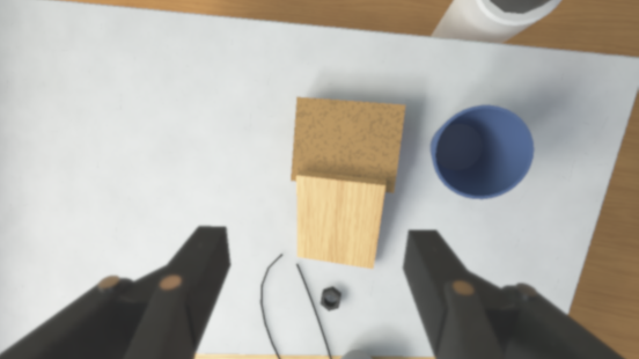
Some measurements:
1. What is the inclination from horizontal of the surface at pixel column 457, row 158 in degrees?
0°.
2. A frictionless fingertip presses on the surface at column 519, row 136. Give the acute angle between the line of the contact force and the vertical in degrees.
81°.
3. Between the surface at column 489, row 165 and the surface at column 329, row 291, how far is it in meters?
0.244 m.
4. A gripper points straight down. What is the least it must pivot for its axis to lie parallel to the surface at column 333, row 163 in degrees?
90°.
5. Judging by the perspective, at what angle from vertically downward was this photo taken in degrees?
13°.
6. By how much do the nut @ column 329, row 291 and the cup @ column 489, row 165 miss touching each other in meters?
0.201 m.
